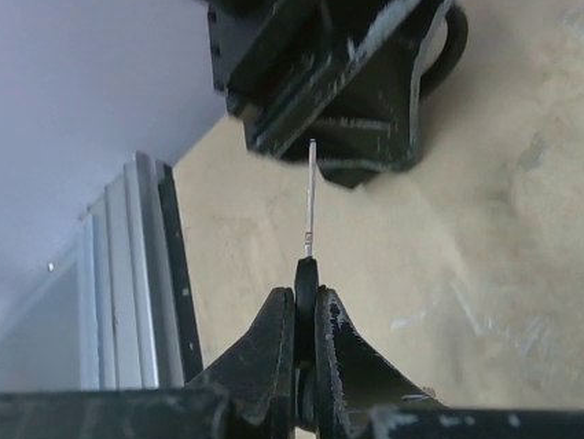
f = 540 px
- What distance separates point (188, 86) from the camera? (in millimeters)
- Point (188, 86) sits about 396 millimeters away.
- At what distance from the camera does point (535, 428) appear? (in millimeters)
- Depth: 32 millimeters.
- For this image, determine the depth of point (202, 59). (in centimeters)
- Close to 38.2 centimeters.
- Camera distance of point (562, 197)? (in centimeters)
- The depth is 19.6 centimeters.
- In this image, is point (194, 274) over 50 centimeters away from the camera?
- no
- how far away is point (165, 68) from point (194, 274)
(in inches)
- 5.8 inches
